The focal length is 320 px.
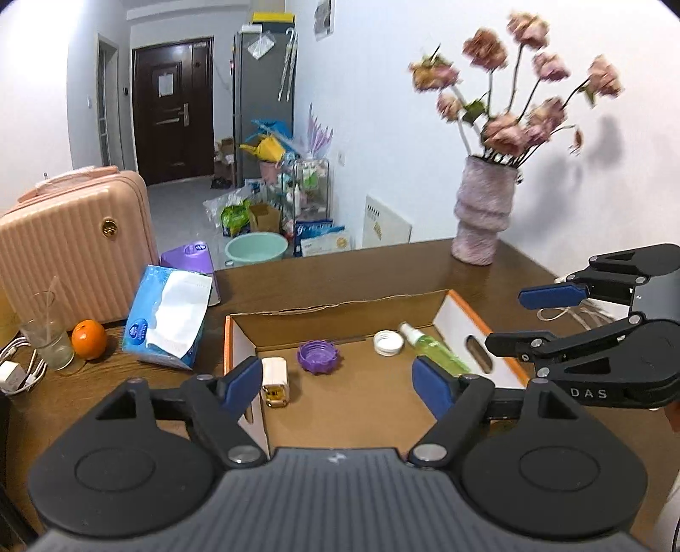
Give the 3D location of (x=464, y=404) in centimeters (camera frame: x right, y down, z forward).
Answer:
(3.6, 3.5, 8.2)

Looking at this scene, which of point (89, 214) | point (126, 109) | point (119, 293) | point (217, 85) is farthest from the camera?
point (217, 85)

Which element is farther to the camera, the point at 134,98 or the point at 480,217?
the point at 134,98

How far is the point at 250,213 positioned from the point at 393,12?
1.774m

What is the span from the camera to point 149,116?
134.41 inches

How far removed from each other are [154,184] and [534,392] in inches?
196.92

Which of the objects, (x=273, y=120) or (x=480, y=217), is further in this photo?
(x=273, y=120)

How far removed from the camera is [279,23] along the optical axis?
2.189 metres

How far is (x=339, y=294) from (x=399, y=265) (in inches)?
6.86

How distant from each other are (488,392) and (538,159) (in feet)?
2.701

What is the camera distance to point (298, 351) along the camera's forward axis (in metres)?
0.412

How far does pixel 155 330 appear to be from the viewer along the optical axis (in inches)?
14.21

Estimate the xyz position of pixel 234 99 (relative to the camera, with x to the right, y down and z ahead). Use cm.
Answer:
(-95.0, -168.0, 243.0)

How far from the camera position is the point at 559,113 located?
0.421 m

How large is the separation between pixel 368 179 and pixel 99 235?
4.689ft

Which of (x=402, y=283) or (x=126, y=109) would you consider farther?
(x=126, y=109)

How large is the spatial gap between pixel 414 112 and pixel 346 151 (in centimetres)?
69.7

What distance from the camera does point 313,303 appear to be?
54.1 cm

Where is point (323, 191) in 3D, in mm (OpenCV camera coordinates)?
(-107, -634, 2121)

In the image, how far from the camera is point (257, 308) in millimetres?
524

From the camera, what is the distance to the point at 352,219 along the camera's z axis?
186.2 cm

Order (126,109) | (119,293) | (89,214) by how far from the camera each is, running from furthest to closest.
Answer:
(126,109) > (119,293) > (89,214)

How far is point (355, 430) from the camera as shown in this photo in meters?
0.336
